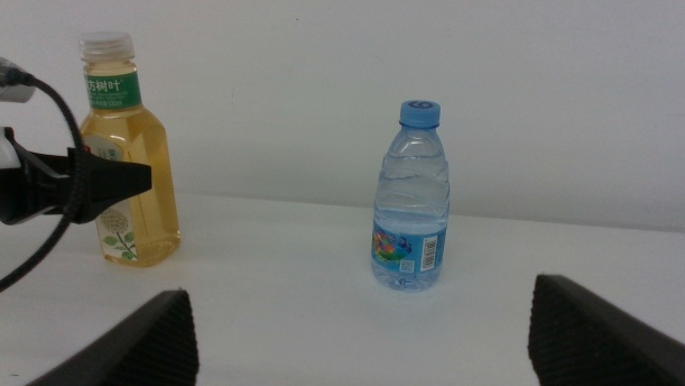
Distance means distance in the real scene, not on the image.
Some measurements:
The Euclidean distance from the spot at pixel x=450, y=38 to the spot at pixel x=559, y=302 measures 52.7 cm.
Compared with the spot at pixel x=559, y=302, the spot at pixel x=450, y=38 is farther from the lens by 48.2 cm.
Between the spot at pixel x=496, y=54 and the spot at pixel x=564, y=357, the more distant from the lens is the spot at pixel x=496, y=54.
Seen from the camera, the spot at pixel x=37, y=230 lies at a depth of 53.2 cm.
